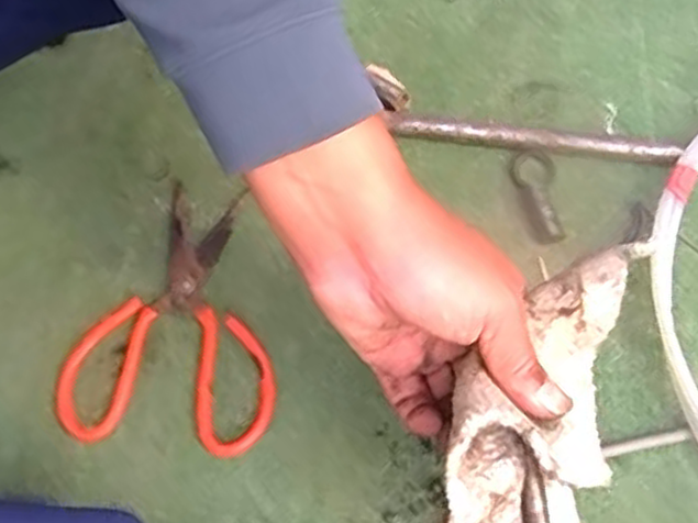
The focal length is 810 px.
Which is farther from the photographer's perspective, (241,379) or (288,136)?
(241,379)

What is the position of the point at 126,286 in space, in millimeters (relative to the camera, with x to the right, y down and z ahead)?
(-157, 16, 598)

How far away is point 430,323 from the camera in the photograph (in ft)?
1.18

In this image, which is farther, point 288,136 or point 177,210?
point 177,210

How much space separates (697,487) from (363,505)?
0.21 metres

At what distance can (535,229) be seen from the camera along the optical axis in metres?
0.57

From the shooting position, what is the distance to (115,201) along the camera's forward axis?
0.62 metres

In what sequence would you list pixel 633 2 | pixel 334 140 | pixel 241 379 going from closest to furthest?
pixel 334 140 < pixel 241 379 < pixel 633 2

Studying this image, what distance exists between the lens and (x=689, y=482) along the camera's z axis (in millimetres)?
500

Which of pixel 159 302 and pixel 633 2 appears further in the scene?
pixel 633 2

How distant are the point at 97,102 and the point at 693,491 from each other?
525mm

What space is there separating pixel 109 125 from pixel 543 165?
0.34 metres

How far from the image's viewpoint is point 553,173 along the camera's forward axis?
584 mm

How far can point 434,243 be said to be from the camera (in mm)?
353

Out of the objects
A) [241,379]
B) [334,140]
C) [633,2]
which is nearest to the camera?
[334,140]

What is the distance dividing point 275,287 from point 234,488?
13.6 cm

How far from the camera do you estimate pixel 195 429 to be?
0.55 m

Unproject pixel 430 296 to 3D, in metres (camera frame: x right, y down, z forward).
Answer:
(0.036, 0.014, 0.349)

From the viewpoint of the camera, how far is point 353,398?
545 mm

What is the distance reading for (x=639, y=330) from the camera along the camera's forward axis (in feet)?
1.77

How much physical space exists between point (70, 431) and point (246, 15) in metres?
0.34

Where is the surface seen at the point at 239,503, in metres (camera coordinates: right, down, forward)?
(-0.067, 0.150, 0.529)

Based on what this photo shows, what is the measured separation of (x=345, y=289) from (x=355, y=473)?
20.1 centimetres
